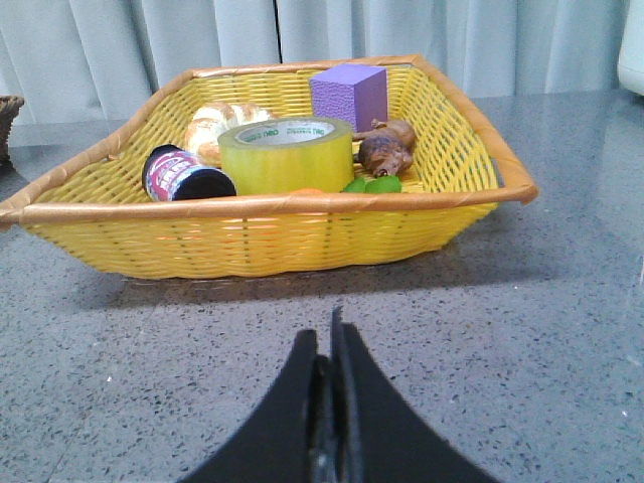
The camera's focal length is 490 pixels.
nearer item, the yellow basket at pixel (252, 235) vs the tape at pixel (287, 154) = the yellow basket
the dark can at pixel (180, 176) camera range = 33.7 cm
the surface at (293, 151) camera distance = 36.0 cm
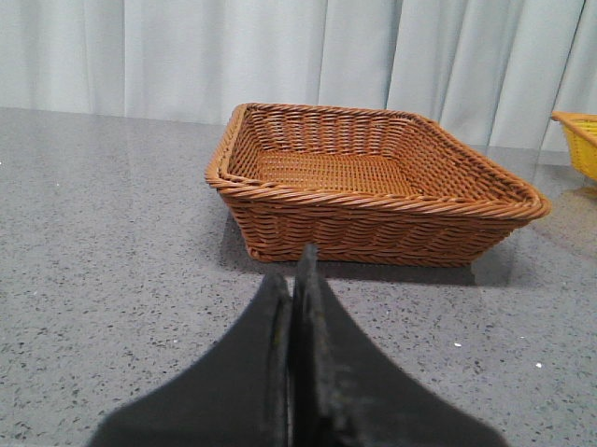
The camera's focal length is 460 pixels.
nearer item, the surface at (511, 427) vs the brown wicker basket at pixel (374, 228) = the surface at (511, 427)
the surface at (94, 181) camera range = 47.1 cm
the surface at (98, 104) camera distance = 74.7 cm
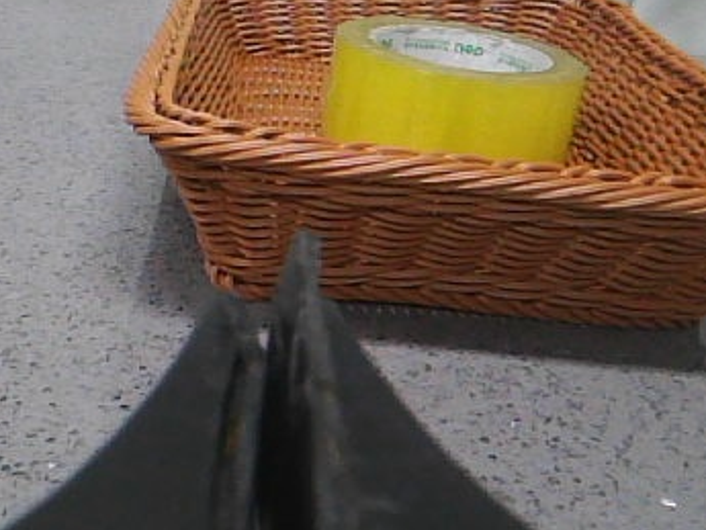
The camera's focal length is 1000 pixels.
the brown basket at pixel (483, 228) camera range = 31.5 cm
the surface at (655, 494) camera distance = 28.4 cm
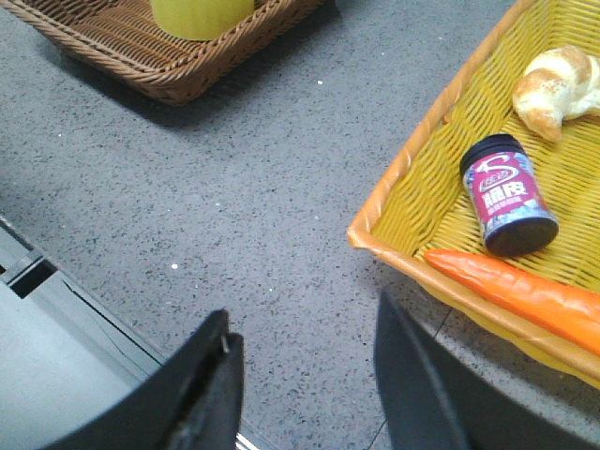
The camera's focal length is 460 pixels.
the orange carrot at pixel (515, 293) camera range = 28.7 cm
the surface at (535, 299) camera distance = 28.3 cm
